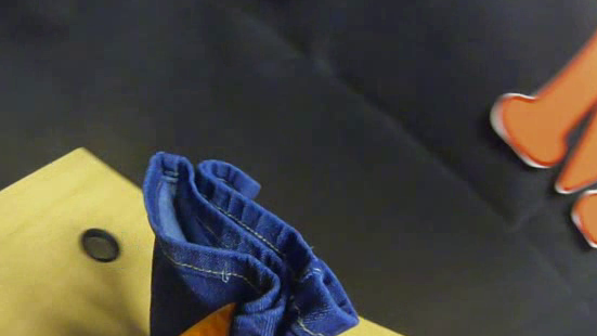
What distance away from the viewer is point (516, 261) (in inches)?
19.91

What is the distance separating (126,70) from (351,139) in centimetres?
35.9

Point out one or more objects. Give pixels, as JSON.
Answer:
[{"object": "table", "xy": [0, 328]}, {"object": "jeans", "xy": [228, 253]}]

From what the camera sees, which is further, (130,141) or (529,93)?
(130,141)

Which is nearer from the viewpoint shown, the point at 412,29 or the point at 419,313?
the point at 412,29

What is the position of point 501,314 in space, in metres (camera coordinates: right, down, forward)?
(0.441, 0.350, 0.586)

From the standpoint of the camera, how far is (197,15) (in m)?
0.40

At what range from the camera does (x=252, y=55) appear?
1.394ft

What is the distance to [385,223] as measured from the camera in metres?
0.53

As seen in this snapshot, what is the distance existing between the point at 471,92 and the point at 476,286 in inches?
16.23

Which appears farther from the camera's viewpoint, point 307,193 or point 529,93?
point 307,193

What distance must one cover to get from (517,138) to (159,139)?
538mm

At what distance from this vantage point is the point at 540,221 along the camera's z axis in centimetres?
45.4

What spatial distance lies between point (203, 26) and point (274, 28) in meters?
0.10

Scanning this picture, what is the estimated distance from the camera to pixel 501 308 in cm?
57.4

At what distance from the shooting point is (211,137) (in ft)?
1.67

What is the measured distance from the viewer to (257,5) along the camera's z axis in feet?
1.26

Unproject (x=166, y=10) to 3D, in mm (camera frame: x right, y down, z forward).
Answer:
(-176, -247, 405)
